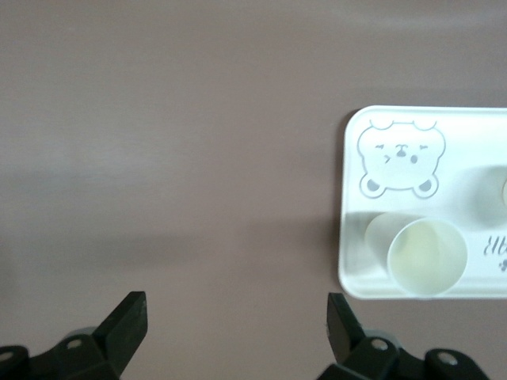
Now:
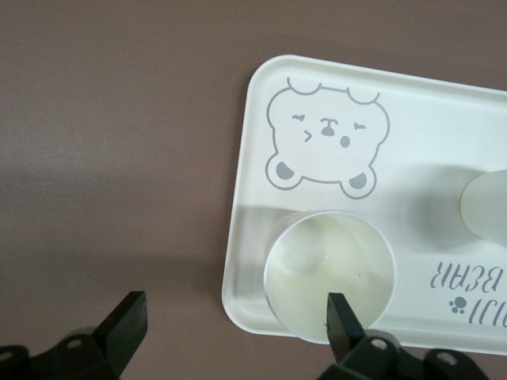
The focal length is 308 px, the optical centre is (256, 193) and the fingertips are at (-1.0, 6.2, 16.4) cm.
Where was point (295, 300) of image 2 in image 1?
[399, 271]
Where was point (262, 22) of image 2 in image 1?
[349, 81]
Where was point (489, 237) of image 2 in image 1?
out of view
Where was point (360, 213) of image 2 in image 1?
[429, 208]
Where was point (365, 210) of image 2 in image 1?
[432, 205]
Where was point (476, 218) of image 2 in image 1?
out of view
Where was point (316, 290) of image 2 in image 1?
[407, 264]
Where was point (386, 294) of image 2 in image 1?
[462, 264]
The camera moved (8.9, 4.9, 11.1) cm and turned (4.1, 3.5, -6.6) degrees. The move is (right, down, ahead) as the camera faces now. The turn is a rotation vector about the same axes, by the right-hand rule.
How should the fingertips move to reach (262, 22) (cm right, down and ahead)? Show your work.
Match in image 1: (349, 81)
Lens distortion: small
Corrected for the turn = (349, 81) rotated by (-4.1, -3.5, 6.6) degrees = (338, 117)
Parallax in y = 117 - 22 = 95 px
Pixels from centre = 117 - 193 = -76 px
Depth = (focal length · move down - pixels from centre · move ahead) / parallax = (308 · 4.9 - (-76) · 11.1) / 95 = (1509.2 - (-843.6)) / 95 = 2352.8 / 95 = 24.8 cm
Right of the camera = (x - centre x) · depth / focal length = (262 - 256) · 24.8 / 308 = 0.5 cm
Down from the camera = (y - centre y) · depth / focal length = (22 - 193) · 24.8 / 308 = -13.8 cm
From the fingertips = (right, down, depth) - fingertips = (0.5, -13.8, 24.8) - (-1.0, 6.2, 16.4) = (1.5, -20.0, 8.4) cm
If I closed now, would that point be between the fingertips? no
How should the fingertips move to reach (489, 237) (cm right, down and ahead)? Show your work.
Match in image 1: out of view, so can't triangulate
Depth ≈ 24.3 cm
Right of the camera ≈ 18.6 cm
Down from the camera ≈ 3.6 cm
From the fingertips = (right, down, depth) - fingertips = (18.6, 3.6, 24.3) - (-1.0, 6.2, 16.4) = (19.6, -2.6, 7.9) cm
If I closed now, would that point be between the fingertips? no
